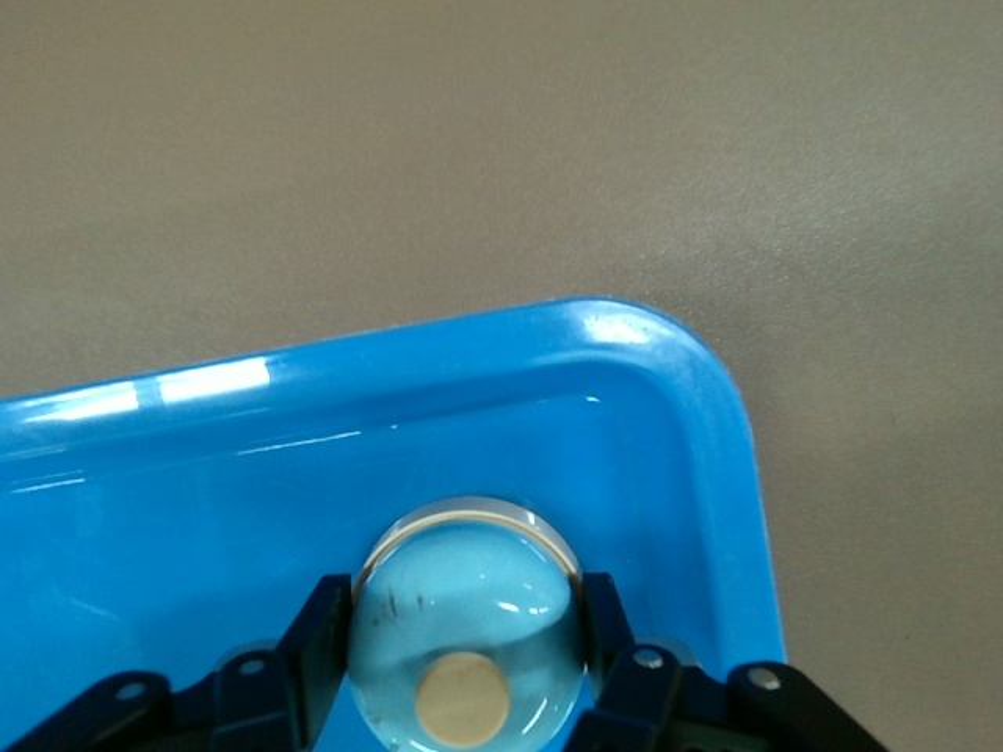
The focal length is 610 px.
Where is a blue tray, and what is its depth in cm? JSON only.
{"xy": [179, 505], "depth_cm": 16.7}
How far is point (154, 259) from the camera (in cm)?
16.6
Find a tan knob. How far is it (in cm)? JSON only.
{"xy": [461, 696], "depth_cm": 12.4}
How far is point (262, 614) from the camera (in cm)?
16.8
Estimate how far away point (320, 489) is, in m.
0.17
